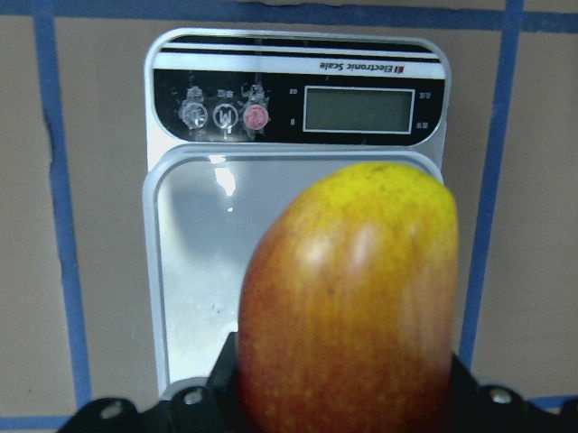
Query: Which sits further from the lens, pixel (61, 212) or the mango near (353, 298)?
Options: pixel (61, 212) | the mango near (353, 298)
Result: pixel (61, 212)
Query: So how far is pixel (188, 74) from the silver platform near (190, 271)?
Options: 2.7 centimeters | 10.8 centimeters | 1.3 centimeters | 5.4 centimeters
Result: 10.8 centimeters
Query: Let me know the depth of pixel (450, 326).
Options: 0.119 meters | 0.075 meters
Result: 0.119 meters
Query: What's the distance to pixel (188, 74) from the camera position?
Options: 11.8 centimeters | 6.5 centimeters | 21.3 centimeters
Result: 21.3 centimeters
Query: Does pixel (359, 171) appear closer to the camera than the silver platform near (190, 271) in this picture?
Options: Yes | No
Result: Yes
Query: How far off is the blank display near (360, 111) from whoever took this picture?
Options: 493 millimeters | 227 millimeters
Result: 227 millimeters
